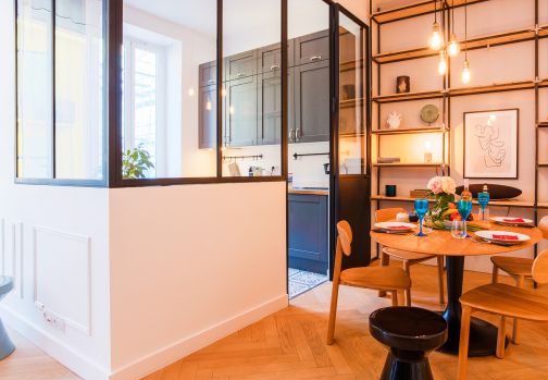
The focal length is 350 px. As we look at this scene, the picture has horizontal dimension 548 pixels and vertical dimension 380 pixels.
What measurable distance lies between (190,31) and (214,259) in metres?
2.61

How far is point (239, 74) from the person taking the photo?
4262 millimetres

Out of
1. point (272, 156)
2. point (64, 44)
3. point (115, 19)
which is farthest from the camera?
point (272, 156)

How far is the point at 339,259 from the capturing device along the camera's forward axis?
230cm

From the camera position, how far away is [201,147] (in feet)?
9.68

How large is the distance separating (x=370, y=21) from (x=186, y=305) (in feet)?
12.2

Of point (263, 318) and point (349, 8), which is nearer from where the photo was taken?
point (263, 318)

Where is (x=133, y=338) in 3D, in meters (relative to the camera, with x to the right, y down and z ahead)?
(-0.75, 0.79, 1.98)

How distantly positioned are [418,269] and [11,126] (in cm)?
409

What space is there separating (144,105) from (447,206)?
9.79 feet

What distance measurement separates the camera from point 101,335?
6.37 ft

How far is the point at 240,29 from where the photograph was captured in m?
3.61

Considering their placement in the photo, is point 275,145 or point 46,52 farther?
point 275,145

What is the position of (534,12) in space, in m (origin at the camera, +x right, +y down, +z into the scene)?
(2.62, -1.79, 3.24)

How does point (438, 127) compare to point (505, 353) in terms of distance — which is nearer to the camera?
point (505, 353)

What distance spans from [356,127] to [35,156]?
2.97 m

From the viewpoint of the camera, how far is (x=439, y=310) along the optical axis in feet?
9.01

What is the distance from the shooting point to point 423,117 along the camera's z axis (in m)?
3.95

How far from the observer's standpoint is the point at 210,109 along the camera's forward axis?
3.24 meters

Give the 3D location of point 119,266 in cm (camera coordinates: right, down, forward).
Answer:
(-80, 39, 190)

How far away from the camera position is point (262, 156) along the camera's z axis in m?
4.63

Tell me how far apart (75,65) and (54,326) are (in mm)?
1688

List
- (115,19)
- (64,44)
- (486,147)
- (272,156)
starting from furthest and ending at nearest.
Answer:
(272,156), (486,147), (64,44), (115,19)
